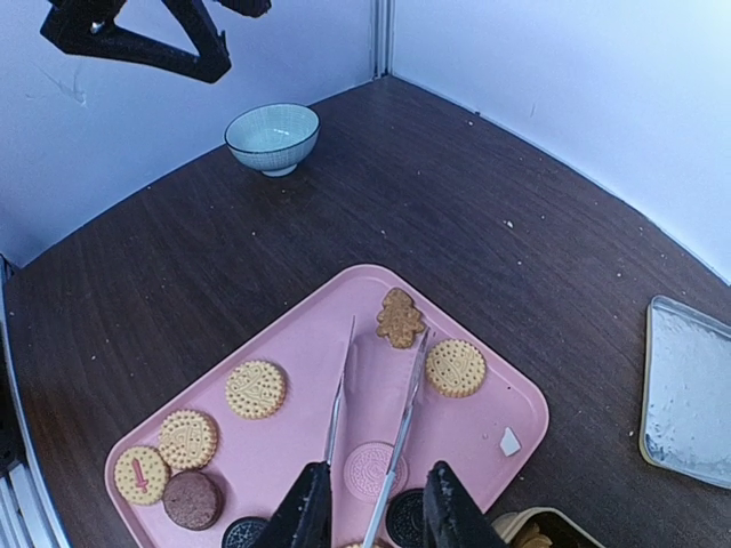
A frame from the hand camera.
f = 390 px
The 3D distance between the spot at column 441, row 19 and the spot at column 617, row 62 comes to 29 cm.
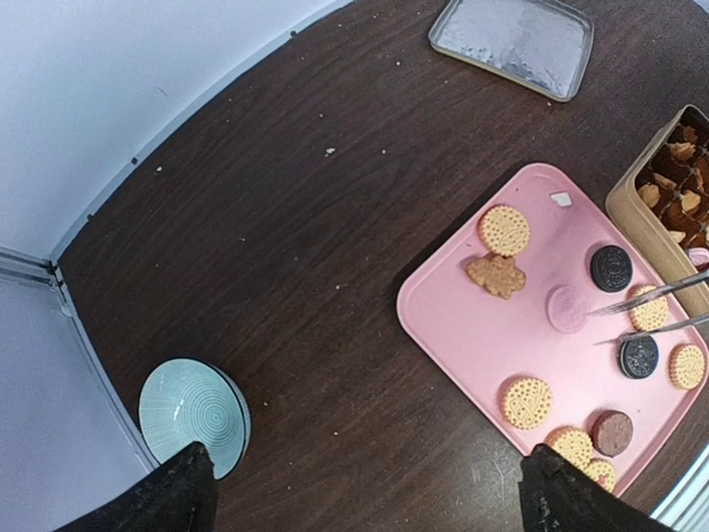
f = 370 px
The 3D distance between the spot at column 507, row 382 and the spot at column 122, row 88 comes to 51 cm.
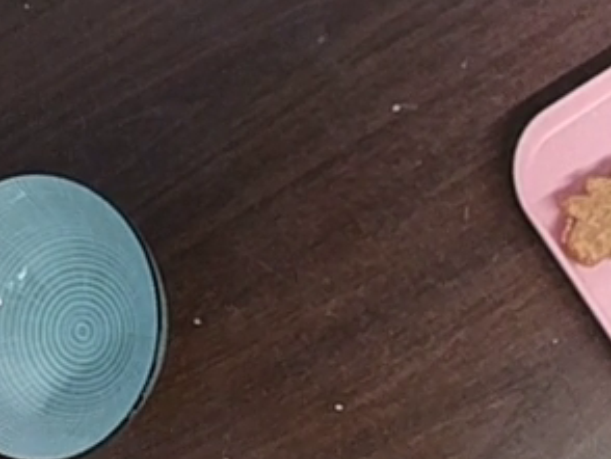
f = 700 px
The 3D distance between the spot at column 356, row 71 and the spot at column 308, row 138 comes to 4 cm.
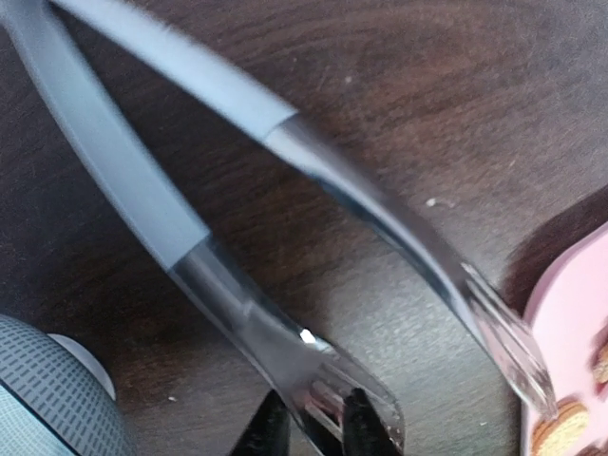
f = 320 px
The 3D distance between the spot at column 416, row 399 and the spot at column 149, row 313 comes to 12 cm.
